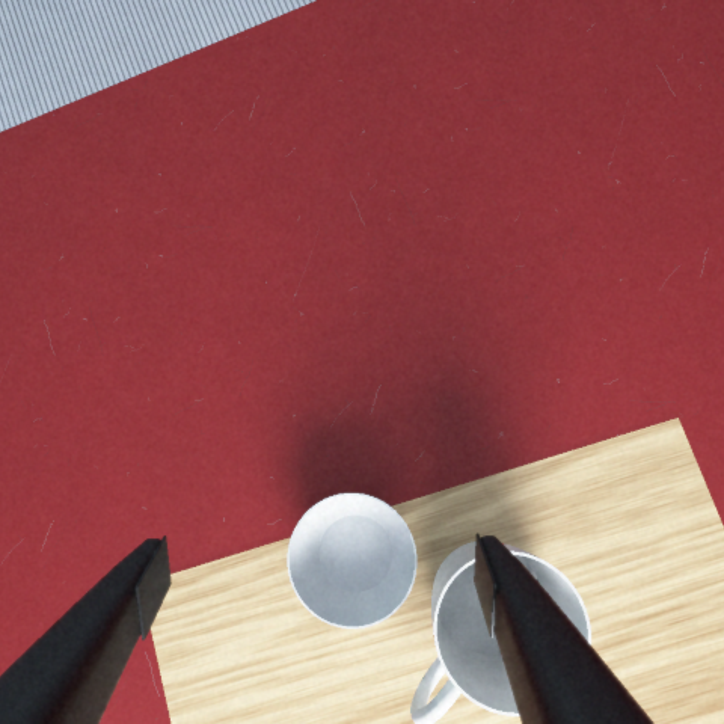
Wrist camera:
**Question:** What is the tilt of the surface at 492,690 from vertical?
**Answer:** roughly 1°

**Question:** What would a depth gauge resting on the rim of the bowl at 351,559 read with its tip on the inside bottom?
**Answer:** roughly 37 millimeters

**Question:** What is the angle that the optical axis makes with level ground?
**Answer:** roughly 79°

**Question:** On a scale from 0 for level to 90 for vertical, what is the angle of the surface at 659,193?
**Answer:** roughly 0°

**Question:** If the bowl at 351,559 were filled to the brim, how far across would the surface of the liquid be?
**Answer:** roughly 88 millimeters

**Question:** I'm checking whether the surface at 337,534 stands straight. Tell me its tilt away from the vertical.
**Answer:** roughly 89°

